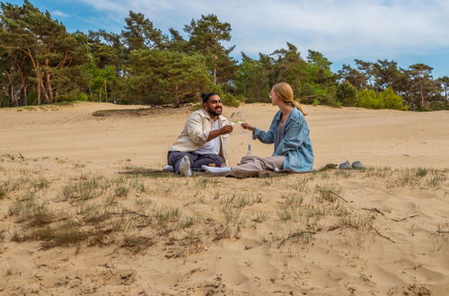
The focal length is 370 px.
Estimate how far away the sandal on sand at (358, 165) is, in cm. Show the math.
Endpoints: (351, 165), (364, 165)
Actual size ≈ 23.8 cm
Size in the image = 364 − 351 = 13 px
Distance = focal length × actual size ÷ size in the image = 370 × 23.8 ÷ 13 = 677.4 cm
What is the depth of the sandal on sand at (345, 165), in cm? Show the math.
Endpoints: (338, 166), (351, 166)
Actual size ≈ 23.0 cm
Size in the image = 351 − 338 = 13 px
Distance = focal length × actual size ÷ size in the image = 370 × 23.0 ÷ 13 = 654.6 cm
